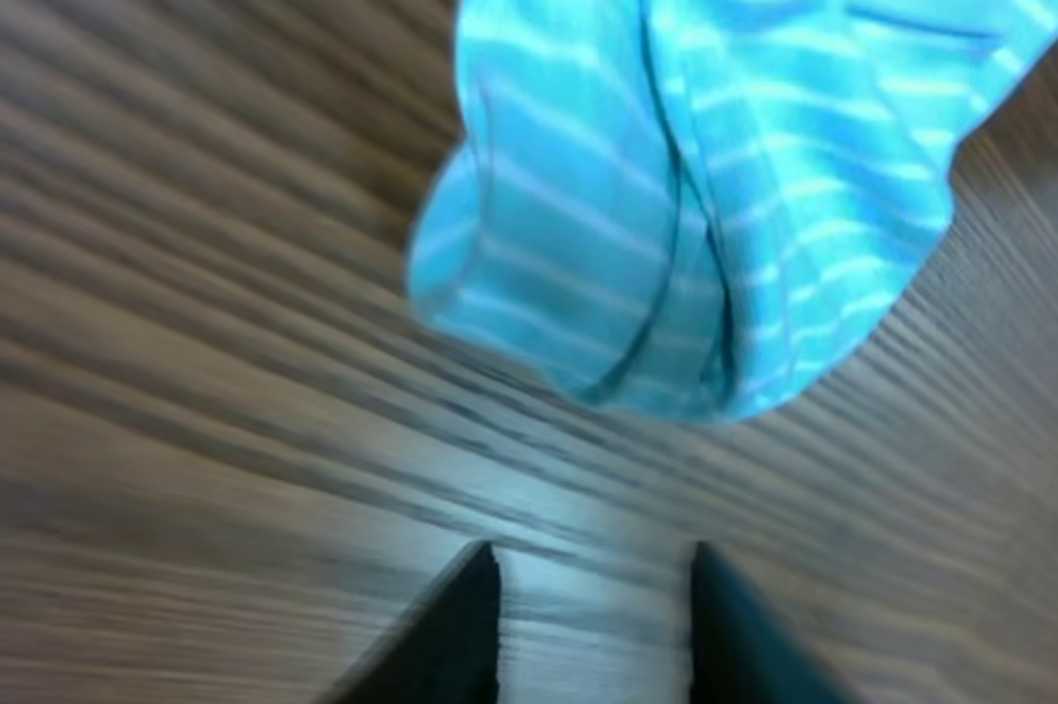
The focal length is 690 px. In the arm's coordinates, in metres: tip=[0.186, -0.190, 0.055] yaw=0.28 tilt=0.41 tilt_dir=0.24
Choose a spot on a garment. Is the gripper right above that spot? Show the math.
Garment: pixel (690, 207)
Spot straight below the gripper: (469, 349)
Error right in the picture: about 0.031 m
Error up in the picture: about 0.040 m
Picture right, in the arm's axes = (cos(yaw), sin(yaw)) = (cos(0.28), sin(0.28)) = (0.961, 0.276)
Picture up, in the arm's axes = (-sin(yaw), cos(yaw)) = (-0.276, 0.961)
Move = error right * picture right + error up * picture up = 0.031 * (0.961, 0.276) + 0.040 * (-0.276, 0.961) = (0.019, 0.047) m
Target = tip + move = (0.186, -0.190) + (0.019, 0.047) = (0.205, -0.143) m
Distance to move = sqrt(0.019^2 + 0.047^2) = 0.051 m
Lined up (within 0.02 m)? 0.051 >= 0.02, so no
